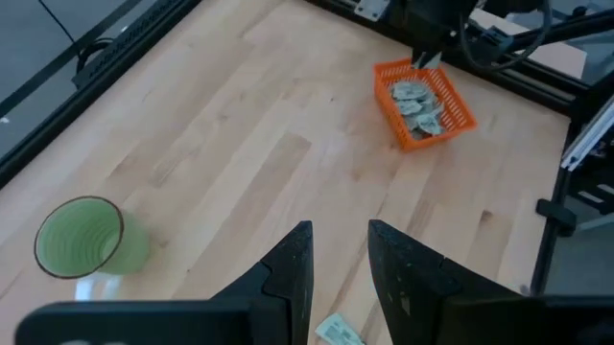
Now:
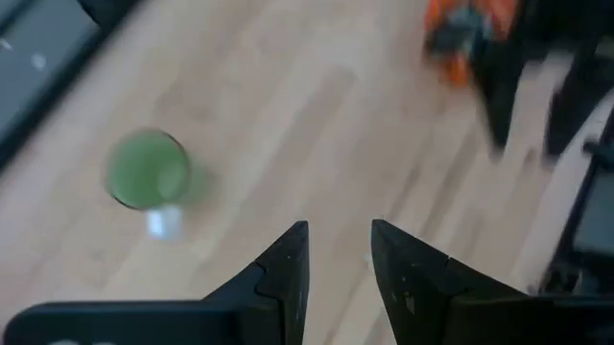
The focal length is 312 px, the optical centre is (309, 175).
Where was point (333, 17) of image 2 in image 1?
[290, 93]
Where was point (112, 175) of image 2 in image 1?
[42, 240]
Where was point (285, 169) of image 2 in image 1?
[235, 234]
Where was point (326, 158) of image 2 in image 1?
[278, 223]
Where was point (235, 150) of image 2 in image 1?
[186, 216]
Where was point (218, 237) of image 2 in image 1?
hidden
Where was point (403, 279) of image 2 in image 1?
on the gripper
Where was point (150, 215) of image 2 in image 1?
[78, 286]
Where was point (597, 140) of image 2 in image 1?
[550, 198]
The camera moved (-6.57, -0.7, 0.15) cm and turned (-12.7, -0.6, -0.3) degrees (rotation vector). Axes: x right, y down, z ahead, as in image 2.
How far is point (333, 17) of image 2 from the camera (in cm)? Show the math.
In image 1: (290, 93)
Lens distortion: small
Corrected for the turn = (290, 93) rotated by (12.7, 0.6, 0.3) degrees = (292, 13)
Parallax in x = 292 - 333 = -41 px
Pixels from centre = 292 - 309 = -17 px
Depth = (focal length * move right - pixels from centre * move ahead) / parallax = (312 * (-6.57) - (-17) * 0.15) / (-41) = (-2049.84 - (-2.55)) / (-41) = -2047.29 / (-41) = 49.9 cm
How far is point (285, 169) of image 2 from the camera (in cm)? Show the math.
In image 1: (235, 234)
Lens distortion: small
Corrected for the turn = (235, 234) rotated by (12.7, 0.6, 0.3) degrees = (240, 164)
Parallax in x = 240 - 285 = -45 px
Pixels from centre = 240 - 309 = -69 px
Depth = (focal length * move right - pixels from centre * move ahead) / parallax = (312 * (-6.57) - (-69) * 0.15) / (-45) = (-2049.84 - (-10.35)) / (-45) = -2039.49 / (-45) = 45.3 cm
